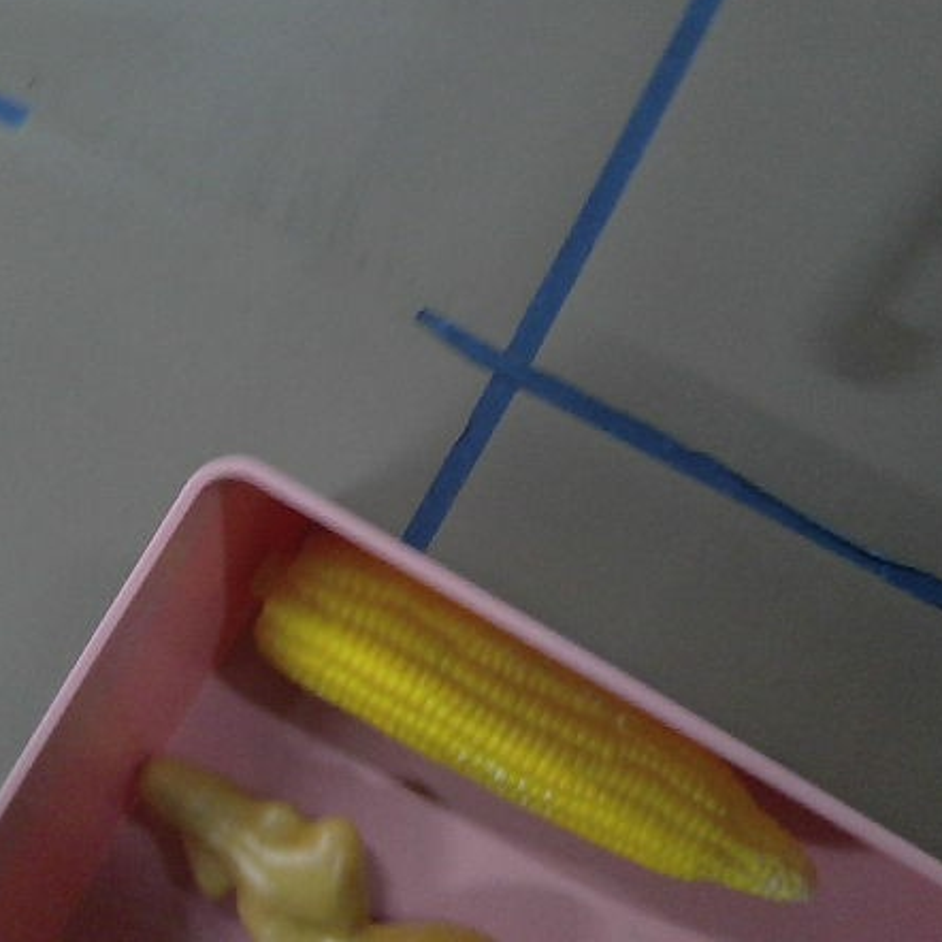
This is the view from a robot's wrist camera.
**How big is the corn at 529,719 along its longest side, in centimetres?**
My estimate is 18 cm.

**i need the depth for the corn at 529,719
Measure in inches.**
The camera is 11 in from the corn at 529,719.

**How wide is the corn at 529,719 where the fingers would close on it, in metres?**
Close to 0.04 m.

